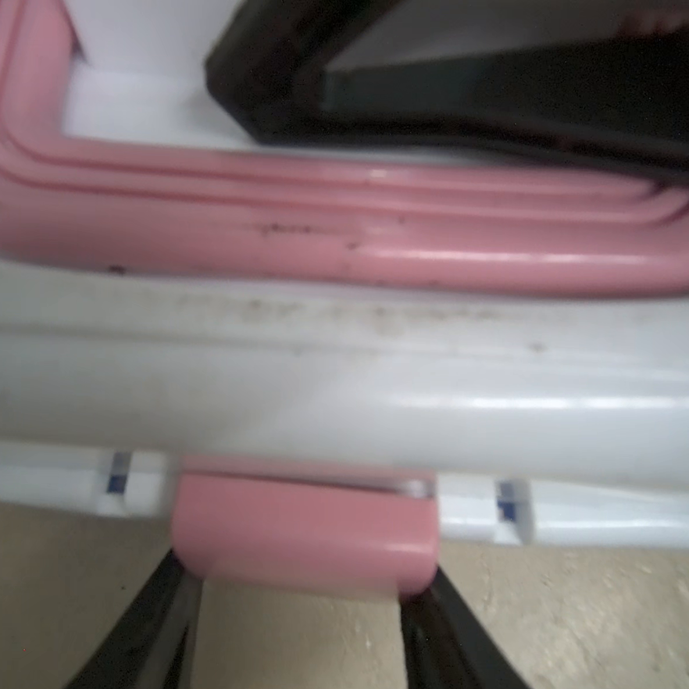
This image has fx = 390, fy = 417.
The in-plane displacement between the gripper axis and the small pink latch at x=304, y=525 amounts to 0 cm to the right and 3 cm up.
